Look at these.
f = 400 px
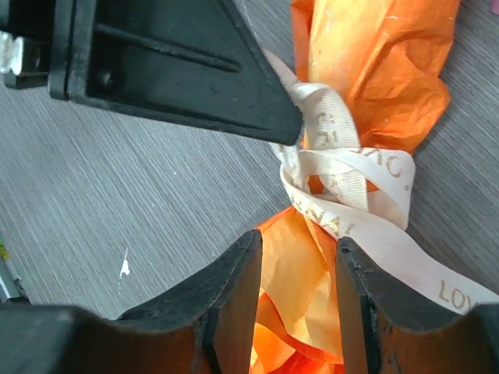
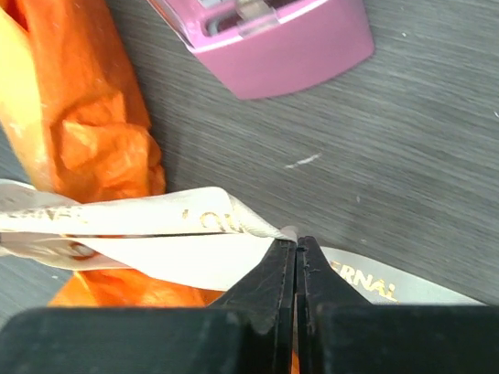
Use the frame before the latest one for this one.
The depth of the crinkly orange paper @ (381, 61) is 172 mm.
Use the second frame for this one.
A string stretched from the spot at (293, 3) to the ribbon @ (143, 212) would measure 115 mm.
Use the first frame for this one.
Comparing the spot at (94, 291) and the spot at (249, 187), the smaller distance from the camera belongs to the spot at (249, 187).
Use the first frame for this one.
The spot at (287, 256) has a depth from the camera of 167 mm.
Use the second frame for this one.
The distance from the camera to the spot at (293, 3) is 183 mm.
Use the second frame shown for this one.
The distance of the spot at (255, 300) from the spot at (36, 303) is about 314 mm.
